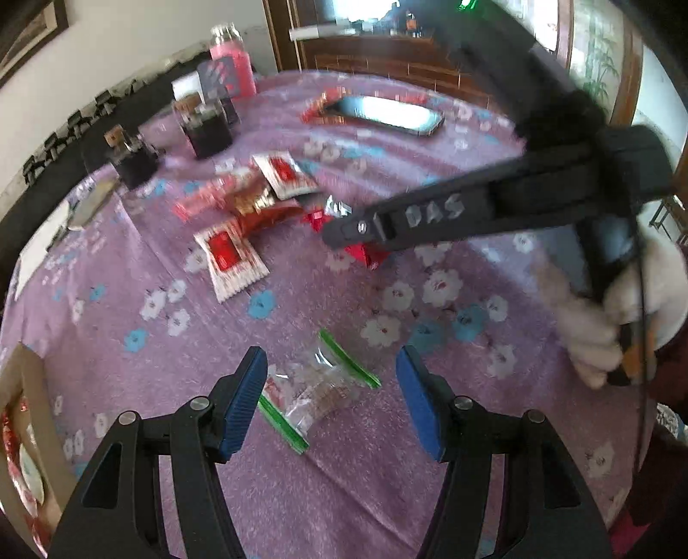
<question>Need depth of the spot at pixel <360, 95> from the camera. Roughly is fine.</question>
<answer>34 cm</answer>
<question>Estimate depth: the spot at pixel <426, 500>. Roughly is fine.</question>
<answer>9 cm</answer>
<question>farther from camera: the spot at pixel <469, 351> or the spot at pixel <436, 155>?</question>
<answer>the spot at pixel <436, 155></answer>
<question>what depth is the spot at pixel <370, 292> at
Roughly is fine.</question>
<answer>16 cm</answer>
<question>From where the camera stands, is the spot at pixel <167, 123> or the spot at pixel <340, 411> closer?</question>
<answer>the spot at pixel <340, 411></answer>
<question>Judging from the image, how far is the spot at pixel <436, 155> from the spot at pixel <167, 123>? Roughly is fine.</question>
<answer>52 cm</answer>
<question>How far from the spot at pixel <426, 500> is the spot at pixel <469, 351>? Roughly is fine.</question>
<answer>8 cm</answer>
